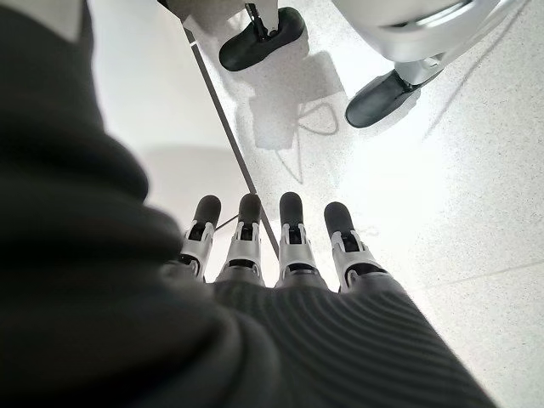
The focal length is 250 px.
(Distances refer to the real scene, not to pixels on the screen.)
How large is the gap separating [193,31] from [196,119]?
304 millimetres

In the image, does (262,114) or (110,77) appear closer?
(110,77)

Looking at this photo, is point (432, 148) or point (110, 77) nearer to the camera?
point (110, 77)

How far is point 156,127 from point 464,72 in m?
0.534

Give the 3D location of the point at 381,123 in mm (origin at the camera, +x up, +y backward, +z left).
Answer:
(164, -508, -262)

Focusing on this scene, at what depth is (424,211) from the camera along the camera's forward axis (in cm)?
51.1

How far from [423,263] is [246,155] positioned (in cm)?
44.6

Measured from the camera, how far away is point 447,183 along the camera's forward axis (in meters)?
0.490

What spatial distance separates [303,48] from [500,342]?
0.730 m

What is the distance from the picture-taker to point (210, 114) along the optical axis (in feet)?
1.577

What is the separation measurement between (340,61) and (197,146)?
1.130 ft

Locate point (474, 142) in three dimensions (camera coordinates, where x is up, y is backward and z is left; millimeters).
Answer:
(116, -463, -412)

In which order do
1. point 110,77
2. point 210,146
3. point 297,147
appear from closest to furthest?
1. point 110,77
2. point 210,146
3. point 297,147

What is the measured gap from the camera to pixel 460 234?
498 millimetres

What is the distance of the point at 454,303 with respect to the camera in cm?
52.5

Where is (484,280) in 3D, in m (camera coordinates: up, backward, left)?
(-0.149, -0.499, -0.466)

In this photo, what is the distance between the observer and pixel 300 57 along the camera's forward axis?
0.530 metres

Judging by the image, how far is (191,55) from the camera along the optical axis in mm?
503

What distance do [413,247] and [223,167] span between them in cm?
42.4

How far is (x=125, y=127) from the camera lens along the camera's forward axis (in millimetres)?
279

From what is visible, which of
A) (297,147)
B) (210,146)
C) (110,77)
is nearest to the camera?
(110,77)

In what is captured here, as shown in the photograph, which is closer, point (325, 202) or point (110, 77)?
point (110, 77)

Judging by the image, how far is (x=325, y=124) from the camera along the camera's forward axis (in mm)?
541
